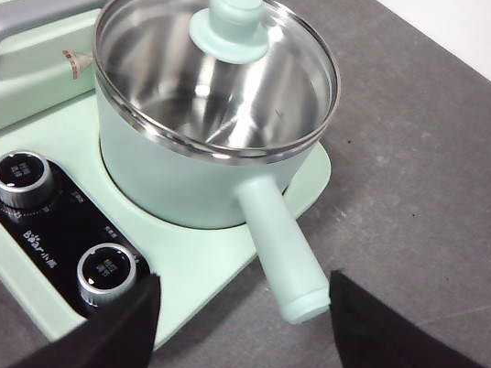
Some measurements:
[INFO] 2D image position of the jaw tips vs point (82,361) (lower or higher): higher
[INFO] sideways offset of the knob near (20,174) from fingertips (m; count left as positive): 0.139
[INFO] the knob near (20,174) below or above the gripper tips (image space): above
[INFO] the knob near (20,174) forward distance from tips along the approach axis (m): 0.139
